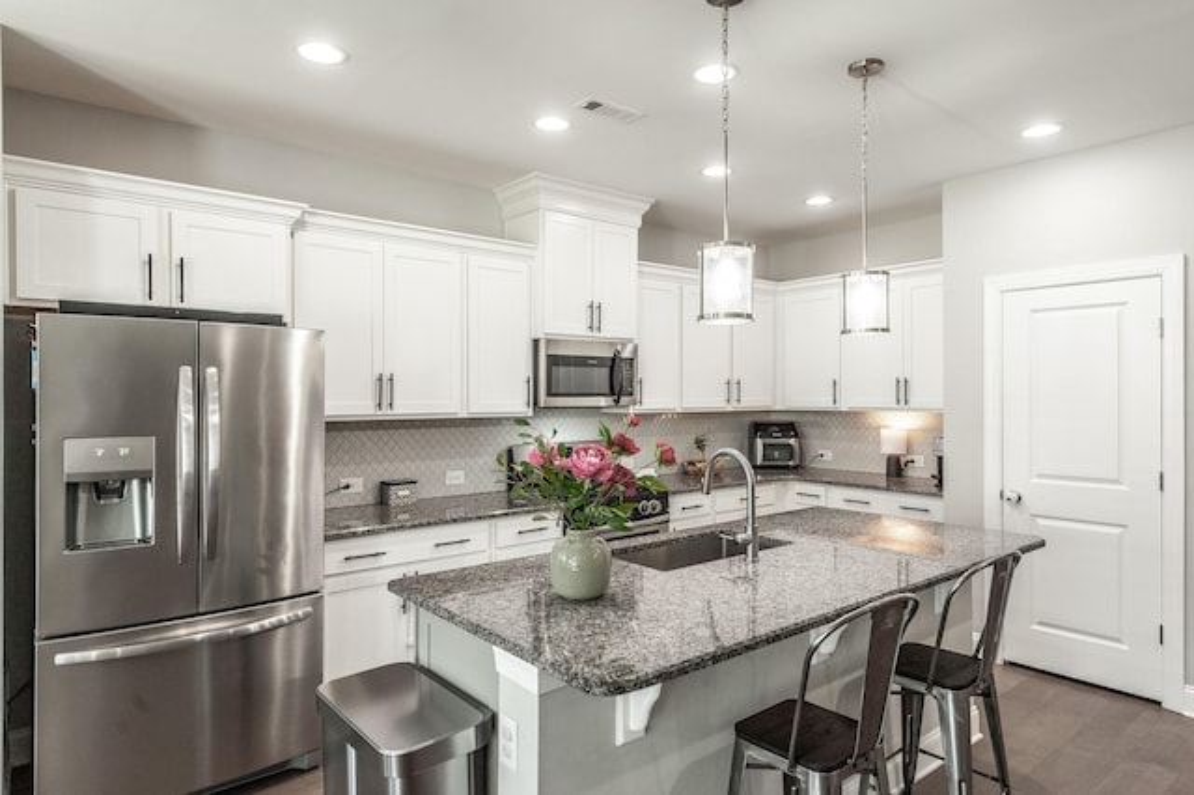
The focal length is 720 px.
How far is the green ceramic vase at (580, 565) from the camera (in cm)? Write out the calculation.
Opposite edges: (580, 531), (580, 600)
Real span ~ 18.9 cm
Apparent span = 600 - 531 = 69 px
Depth = focal length * real span / apparent span = 720 * 18.9 / 69 = 197.2 cm
